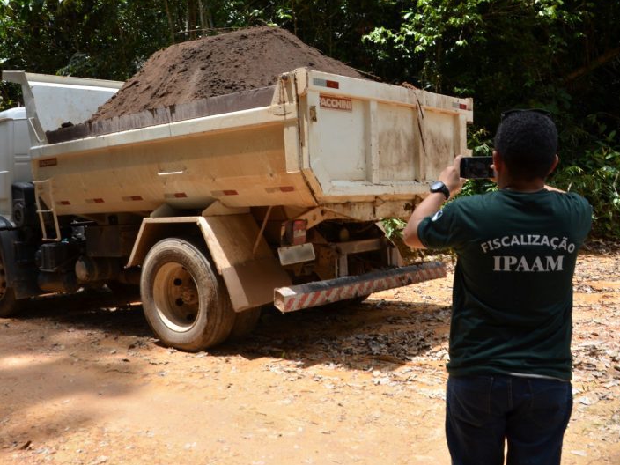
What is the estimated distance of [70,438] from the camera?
3857mm

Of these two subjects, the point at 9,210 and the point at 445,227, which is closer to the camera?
the point at 445,227

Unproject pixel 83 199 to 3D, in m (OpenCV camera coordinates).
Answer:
(-2.39, -0.35, 6.66)

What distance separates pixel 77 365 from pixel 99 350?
0.46 meters

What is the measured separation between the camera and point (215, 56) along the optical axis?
594 cm

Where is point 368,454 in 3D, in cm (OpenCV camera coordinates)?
(32, 123, 357)

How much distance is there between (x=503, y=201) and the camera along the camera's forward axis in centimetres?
207

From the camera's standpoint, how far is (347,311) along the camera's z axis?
7131 millimetres

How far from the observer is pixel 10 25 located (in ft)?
40.6

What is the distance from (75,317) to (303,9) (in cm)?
698

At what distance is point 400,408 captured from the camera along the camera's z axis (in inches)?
166

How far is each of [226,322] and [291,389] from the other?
3.40 ft

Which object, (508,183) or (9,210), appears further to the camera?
(9,210)

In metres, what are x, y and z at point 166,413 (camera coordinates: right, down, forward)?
(-0.96, 1.21, 4.24)

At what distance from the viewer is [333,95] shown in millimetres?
4878

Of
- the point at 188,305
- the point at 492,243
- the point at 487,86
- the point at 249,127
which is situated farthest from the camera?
the point at 487,86

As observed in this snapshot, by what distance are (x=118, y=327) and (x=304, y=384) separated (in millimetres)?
3013

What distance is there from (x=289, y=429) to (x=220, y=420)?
18.7 inches

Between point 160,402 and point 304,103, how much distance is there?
2.38m

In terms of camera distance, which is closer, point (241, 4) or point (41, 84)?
point (41, 84)

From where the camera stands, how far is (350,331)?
20.4 ft

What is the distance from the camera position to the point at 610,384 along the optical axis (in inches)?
172

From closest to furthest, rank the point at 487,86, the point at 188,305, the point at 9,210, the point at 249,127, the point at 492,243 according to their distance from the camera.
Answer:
the point at 492,243 < the point at 249,127 < the point at 188,305 < the point at 9,210 < the point at 487,86
